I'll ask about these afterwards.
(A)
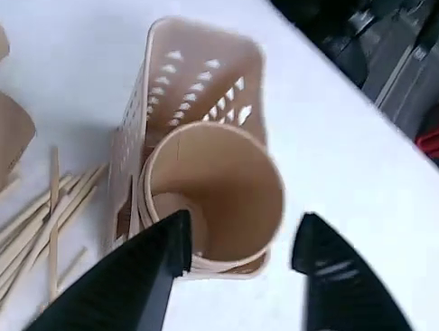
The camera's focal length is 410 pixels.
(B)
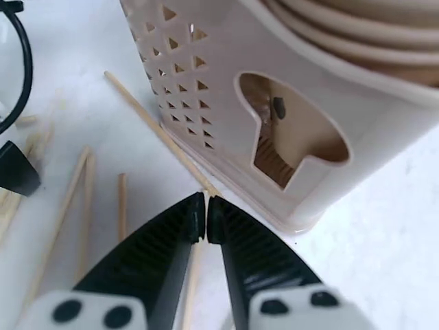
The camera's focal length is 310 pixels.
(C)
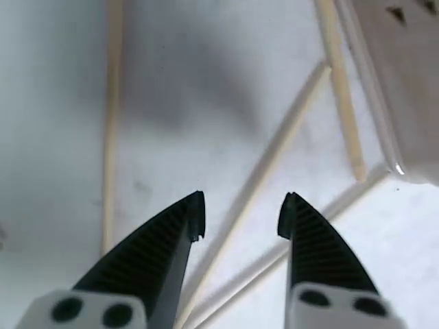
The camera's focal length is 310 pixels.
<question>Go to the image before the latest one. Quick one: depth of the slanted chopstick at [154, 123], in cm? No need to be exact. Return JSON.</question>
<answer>{"answer_cm": 24}</answer>
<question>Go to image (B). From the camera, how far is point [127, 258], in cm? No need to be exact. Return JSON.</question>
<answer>{"answer_cm": 9}</answer>
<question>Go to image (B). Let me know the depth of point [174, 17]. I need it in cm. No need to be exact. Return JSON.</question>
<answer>{"answer_cm": 12}</answer>
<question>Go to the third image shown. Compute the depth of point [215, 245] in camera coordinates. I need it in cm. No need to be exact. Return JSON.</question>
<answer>{"answer_cm": 16}</answer>
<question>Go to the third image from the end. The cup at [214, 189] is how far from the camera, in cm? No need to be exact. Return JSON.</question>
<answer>{"answer_cm": 29}</answer>
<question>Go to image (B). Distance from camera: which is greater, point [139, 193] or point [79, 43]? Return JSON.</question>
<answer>{"answer": "point [79, 43]"}</answer>
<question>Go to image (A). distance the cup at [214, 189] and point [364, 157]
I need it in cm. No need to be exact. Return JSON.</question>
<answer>{"answer_cm": 25}</answer>
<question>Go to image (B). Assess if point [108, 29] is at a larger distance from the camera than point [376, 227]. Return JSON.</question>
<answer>{"answer": true}</answer>
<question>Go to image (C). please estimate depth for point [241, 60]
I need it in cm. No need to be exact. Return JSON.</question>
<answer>{"answer_cm": 14}</answer>
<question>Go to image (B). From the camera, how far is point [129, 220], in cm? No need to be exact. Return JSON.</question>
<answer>{"answer_cm": 21}</answer>
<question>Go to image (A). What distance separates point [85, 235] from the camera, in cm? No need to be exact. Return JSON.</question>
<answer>{"answer_cm": 33}</answer>
